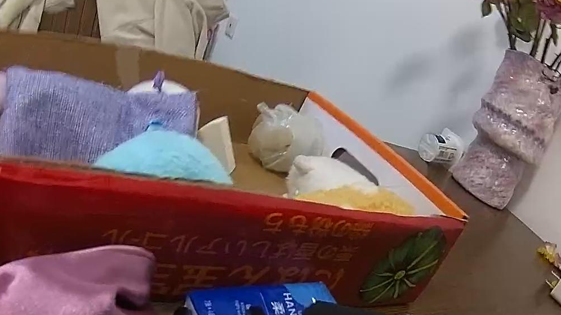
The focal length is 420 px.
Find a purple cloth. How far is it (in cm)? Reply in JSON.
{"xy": [88, 116], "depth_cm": 24.3}
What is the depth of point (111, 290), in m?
0.128
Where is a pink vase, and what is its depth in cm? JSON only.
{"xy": [511, 138], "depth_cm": 51.2}
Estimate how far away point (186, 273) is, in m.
0.181
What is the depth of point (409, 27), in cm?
83.4
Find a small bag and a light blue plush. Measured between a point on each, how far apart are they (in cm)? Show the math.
Small bag: pixel (283, 135), depth ≈ 34.9 cm
Light blue plush: pixel (167, 161), depth ≈ 21.3 cm
Gap in the image plane ≈ 8.9 cm
Depth gap = 34.9 − 21.3 = 13.6 cm
Distance = √(gap in the image plane² + depth gap²) = √(8.9² + 13.6²) = 16.3 cm
